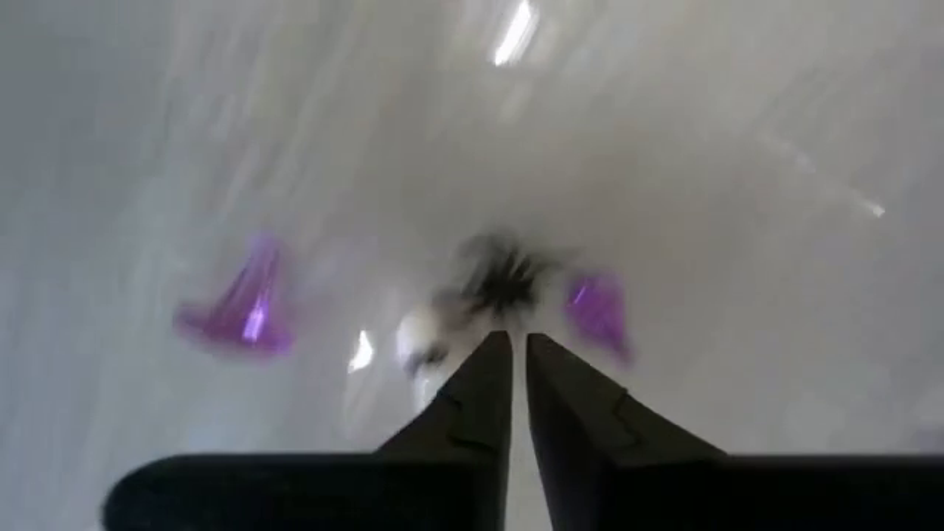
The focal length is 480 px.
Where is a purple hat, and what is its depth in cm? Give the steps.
Pixel: (242, 307)
Endpoints: (229, 286), (282, 349)
Apparent size = √((282 − 229)² + (349 − 286)²) = 82 px
True size ≈ 2.0 cm
Distance = focal length × true size / apparent size = 480 × 2.0 / 82 = 11.7 cm
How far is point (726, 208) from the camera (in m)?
0.118
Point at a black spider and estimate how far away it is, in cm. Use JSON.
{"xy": [502, 276], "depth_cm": 11.6}
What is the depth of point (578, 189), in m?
0.110
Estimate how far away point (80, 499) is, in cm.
12.6
